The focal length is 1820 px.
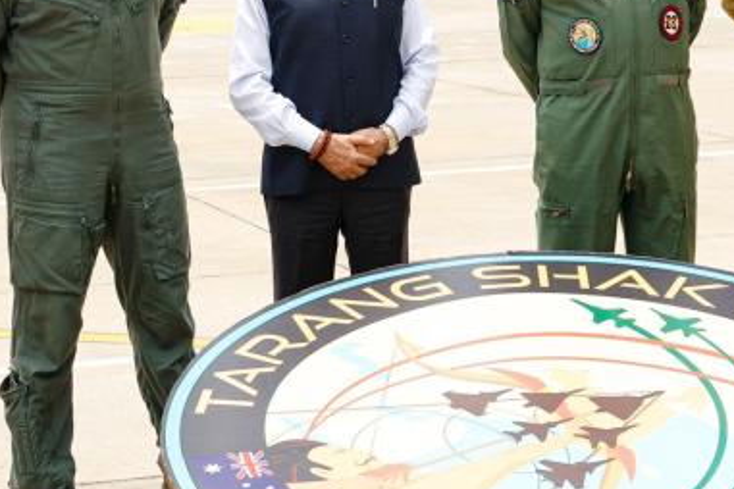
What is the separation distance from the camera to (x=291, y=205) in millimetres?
5595

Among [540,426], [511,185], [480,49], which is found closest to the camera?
[540,426]

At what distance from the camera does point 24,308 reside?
535 cm

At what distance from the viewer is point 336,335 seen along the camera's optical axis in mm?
4939

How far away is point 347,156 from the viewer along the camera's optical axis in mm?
5416

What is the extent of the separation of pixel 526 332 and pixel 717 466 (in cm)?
74

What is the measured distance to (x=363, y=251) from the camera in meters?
5.69

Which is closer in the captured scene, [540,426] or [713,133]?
[540,426]

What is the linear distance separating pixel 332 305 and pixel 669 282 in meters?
0.97

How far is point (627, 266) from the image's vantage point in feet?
17.2

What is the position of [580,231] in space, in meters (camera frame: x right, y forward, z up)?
(0.66, 5.60, 0.04)

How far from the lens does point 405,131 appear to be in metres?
5.51

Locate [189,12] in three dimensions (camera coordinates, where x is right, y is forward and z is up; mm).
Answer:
(-2442, 24975, 3198)

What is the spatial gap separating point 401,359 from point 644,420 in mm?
662

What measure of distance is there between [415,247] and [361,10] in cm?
396

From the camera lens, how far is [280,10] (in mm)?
5504

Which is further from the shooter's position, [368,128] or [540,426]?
[368,128]

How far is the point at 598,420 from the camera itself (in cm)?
465

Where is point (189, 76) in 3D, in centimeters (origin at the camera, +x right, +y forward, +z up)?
(-175, 1791, 166)

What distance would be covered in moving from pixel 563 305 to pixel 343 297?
0.61 metres

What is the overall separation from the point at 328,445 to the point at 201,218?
616 centimetres

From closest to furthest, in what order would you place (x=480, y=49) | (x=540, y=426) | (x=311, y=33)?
(x=540, y=426), (x=311, y=33), (x=480, y=49)
